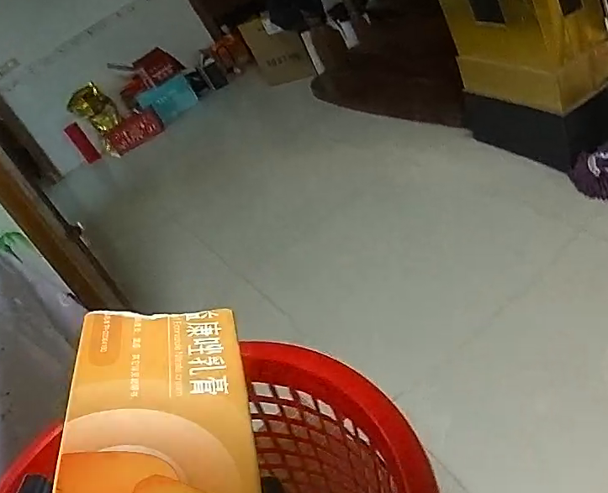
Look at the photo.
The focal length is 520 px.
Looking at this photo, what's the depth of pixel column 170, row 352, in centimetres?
It's roughly 13.4 centimetres from the lens.
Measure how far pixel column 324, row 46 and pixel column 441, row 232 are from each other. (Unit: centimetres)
Approximately 176.4 centimetres.
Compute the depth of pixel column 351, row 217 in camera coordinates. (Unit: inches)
It's 73.2 inches away.
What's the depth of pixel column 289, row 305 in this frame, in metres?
Roughly 1.591 metres from the viewpoint.
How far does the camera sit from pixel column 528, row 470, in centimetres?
About 90.7 centimetres from the camera.
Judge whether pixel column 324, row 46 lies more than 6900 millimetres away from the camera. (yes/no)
no
